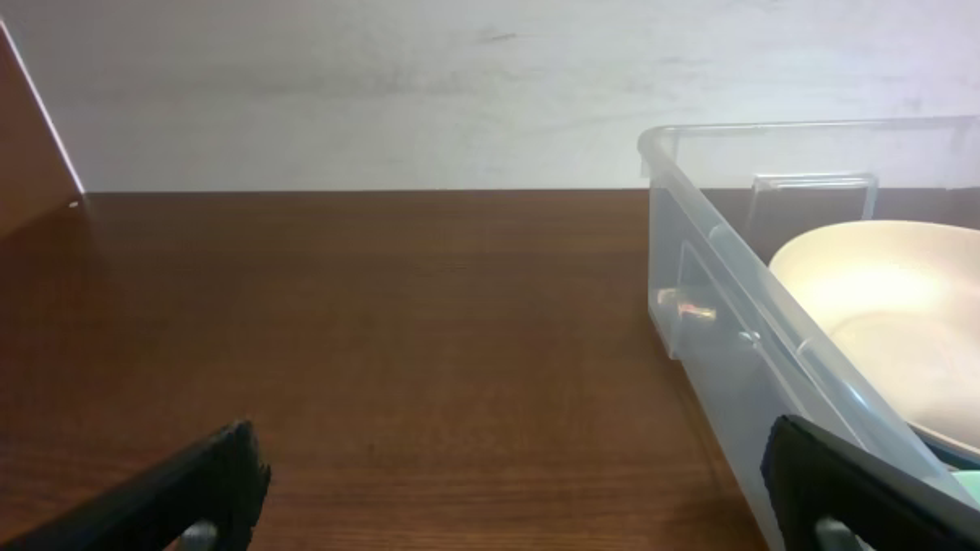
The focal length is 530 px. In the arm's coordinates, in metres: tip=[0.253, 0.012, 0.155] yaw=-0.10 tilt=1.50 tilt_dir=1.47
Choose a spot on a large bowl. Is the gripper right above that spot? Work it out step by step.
Large bowl: at (916, 290)
Where the gripper would land: below the image
Gap right in the image: about 0.262 m
Gap up in the image: about 0.223 m
Image right, in the arm's axes = (cos(yaw), sin(yaw)) = (cos(-0.10), sin(-0.10)) = (0.995, -0.100)
Image up, in the arm's axes = (-sin(yaw), cos(yaw)) = (0.100, 0.995)
Move = gap right * image right + gap up * image up = 0.262 * (0.995, -0.100) + 0.223 * (0.100, 0.995) = (0.283, 0.196) m
New position = tip + move = (0.253, 0.012) + (0.283, 0.196) = (0.536, 0.208) m
Length of the move = sqrt(0.283^2 + 0.196^2) = 0.344 m
Lined up (within 0.02 m)? 0.344 >= 0.02, so no
